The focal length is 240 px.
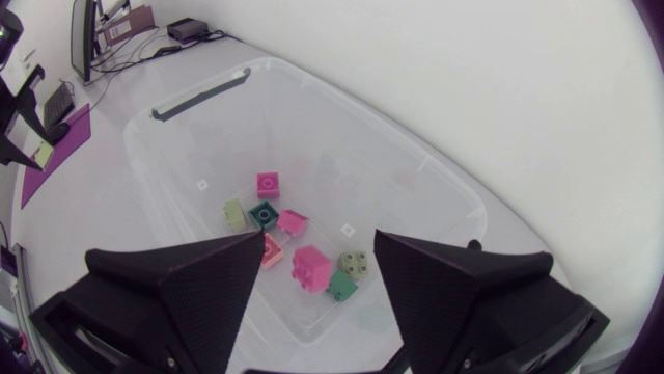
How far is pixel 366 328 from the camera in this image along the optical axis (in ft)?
0.789

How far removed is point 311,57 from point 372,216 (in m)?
0.462

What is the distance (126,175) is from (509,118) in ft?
2.294

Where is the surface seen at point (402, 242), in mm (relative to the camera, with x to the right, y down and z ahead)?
(29, 25, 82)

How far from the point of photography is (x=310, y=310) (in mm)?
251

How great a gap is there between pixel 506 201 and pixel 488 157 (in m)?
0.111

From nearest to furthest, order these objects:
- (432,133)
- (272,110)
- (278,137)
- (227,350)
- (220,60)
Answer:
(227,350), (272,110), (278,137), (432,133), (220,60)

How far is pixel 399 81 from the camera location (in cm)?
43.1

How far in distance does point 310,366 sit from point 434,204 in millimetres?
225

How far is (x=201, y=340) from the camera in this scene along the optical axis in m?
0.052

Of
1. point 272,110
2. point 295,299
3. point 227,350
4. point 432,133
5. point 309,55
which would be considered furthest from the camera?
point 309,55

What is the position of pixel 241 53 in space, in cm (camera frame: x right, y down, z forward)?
(-25.0, -37.4, 62.8)

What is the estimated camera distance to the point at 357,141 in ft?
0.707

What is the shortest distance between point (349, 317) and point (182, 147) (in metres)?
0.281

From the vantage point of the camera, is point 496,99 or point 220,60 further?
point 220,60

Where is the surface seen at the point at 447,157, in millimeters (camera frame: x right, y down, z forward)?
(263, -37, 447)

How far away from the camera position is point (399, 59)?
401 millimetres

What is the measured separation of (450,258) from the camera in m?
0.058

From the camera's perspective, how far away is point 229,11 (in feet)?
2.109

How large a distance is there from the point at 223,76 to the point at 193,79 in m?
0.404

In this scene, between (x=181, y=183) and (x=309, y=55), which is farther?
(x=309, y=55)

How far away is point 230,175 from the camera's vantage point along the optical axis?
32.1 cm

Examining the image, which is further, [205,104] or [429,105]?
[429,105]
